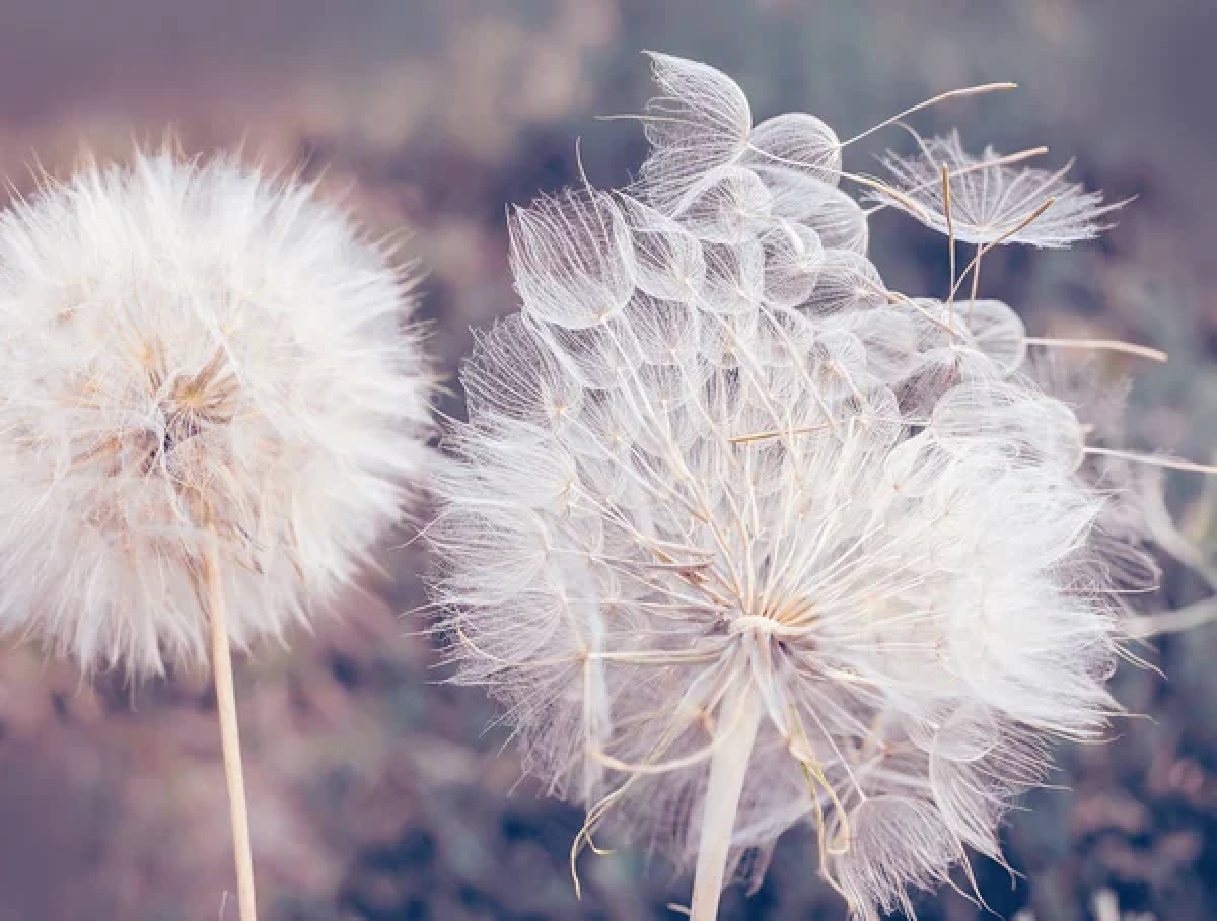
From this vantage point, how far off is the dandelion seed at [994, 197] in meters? 0.223 meters
